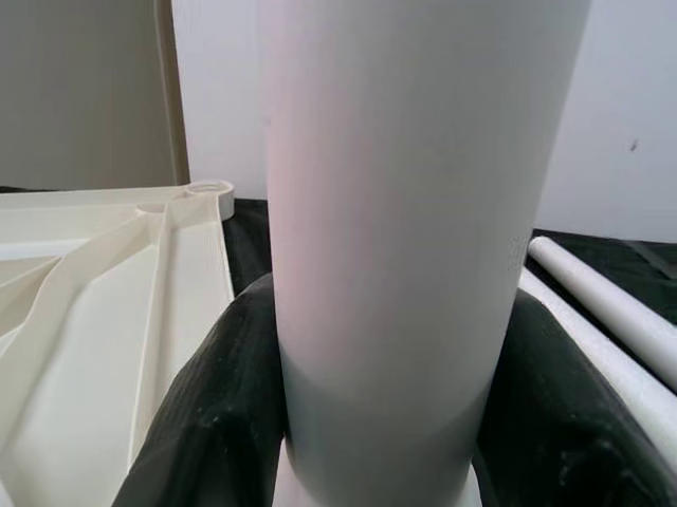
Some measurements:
What is the depth value of the point at (450, 446)?
=> 65 mm
What's nearer the camera in this picture, the point at (177, 279) or the point at (380, 428)?
=> The point at (380, 428)
Next: the point at (114, 247) or the point at (511, 371), which is closer to the camera?
=> The point at (511, 371)
Work out whether the point at (569, 293) or the point at (410, 453) is the more distant one.
=> The point at (569, 293)
